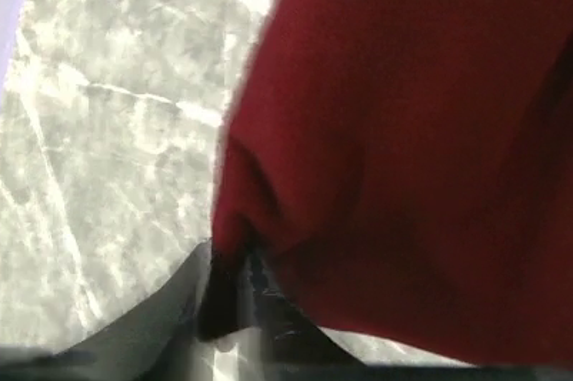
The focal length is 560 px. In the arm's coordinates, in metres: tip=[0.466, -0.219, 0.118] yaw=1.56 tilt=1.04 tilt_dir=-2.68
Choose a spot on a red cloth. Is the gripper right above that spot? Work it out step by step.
Red cloth: at (467, 166)
Spot straight below the gripper: (232, 257)
Offset right in the image ~ 0.043 m
Offset up in the image ~ 0.026 m
Image right, in the arm's axes = (cos(yaw), sin(yaw)) = (cos(1.56), sin(1.56)) = (0.011, 1.000)
Image up, in the arm's axes = (-sin(yaw), cos(yaw)) = (-1.000, 0.011)
Move = offset right * image right + offset up * image up = 0.043 * (0.011, 1.000) + 0.026 * (-1.000, 0.011) = (-0.026, 0.043) m
Goal = tip + move = (0.466, -0.219) + (-0.026, 0.043) = (0.440, -0.176) m
Distance to move = sqrt((-0.026)**2 + 0.043**2) = 0.050 m
Lined up (within 0.02 m)? 0.050 >= 0.02, so no
